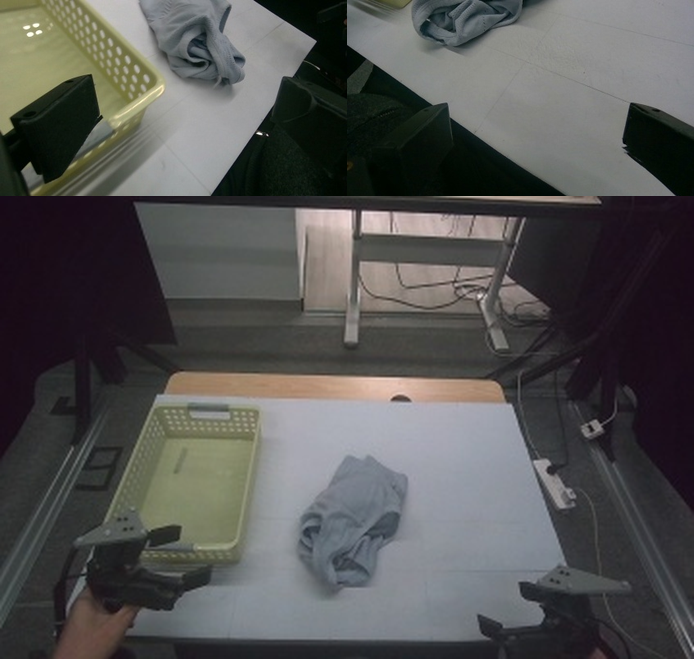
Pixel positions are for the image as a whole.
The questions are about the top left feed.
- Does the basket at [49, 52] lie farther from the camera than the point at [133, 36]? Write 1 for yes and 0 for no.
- 0
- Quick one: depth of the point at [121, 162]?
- The estimated depth of the point at [121, 162] from the camera is 7.5 inches.
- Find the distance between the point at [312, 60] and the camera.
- In this image, the depth of the point at [312, 60] is roughly 35.6 inches.
